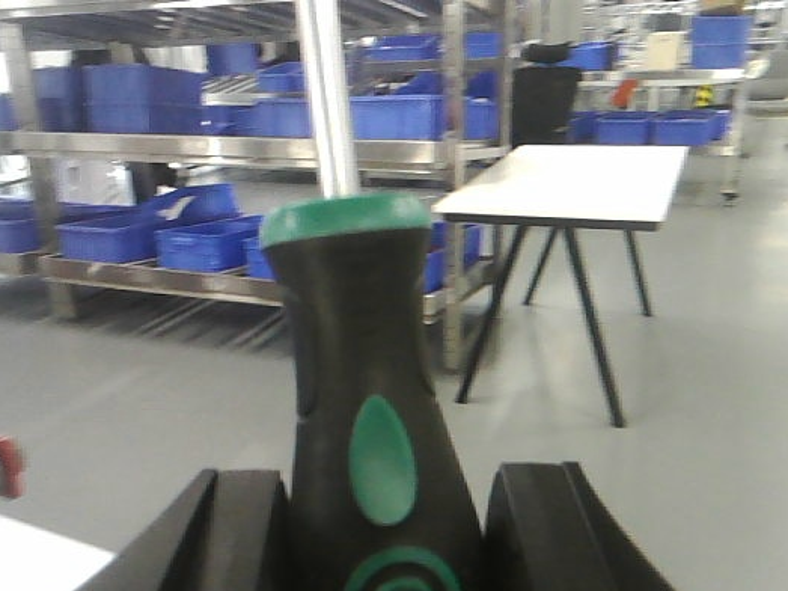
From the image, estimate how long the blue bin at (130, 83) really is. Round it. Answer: 0.5 m
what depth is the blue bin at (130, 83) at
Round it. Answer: 3.1 m
